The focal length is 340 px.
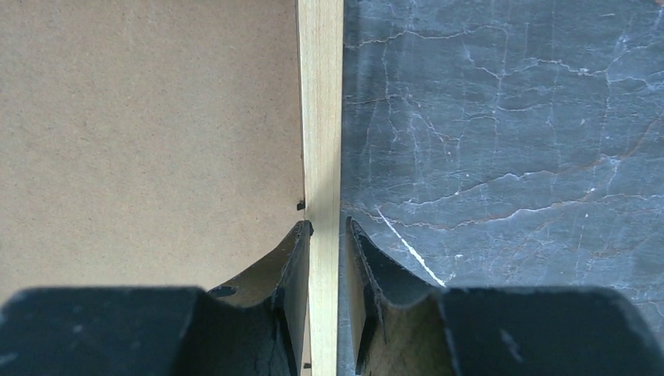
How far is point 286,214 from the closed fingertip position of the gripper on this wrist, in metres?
0.025

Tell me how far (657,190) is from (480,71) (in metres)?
0.109

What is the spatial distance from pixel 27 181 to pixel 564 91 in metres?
0.244

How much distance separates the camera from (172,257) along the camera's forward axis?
0.583 ft

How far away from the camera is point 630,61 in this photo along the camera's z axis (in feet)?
0.434

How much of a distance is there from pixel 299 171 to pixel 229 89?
4.6 centimetres

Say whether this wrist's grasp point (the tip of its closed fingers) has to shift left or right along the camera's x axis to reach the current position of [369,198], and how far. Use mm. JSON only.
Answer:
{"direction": "right", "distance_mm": 21}

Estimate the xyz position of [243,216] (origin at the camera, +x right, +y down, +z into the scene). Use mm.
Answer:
(-42, 13, 165)

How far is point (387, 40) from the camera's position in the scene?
0.131 meters

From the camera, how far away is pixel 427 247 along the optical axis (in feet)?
0.587

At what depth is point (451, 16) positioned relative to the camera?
12.6cm

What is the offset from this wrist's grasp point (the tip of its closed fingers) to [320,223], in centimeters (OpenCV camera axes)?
(-0.3, 0.0, 1.3)

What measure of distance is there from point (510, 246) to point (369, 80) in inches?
4.53

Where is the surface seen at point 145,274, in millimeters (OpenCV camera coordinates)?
(-101, 47, 184)

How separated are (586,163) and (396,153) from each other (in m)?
0.087

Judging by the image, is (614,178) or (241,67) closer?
(241,67)

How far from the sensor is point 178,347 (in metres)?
0.031

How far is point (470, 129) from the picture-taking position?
148mm

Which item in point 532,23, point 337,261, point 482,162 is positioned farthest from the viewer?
point 337,261

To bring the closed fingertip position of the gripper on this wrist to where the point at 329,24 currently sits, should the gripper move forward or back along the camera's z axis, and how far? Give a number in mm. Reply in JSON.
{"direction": "back", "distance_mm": 24}

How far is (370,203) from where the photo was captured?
167 millimetres

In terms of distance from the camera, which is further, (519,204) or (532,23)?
(519,204)

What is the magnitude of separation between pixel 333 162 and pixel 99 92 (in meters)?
0.102

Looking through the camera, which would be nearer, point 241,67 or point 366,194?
point 241,67

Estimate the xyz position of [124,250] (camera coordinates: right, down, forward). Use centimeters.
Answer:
(-10.8, 3.2, 17.6)

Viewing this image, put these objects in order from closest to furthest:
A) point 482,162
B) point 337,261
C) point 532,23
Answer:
point 532,23 < point 482,162 < point 337,261

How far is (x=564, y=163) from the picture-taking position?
0.154 m
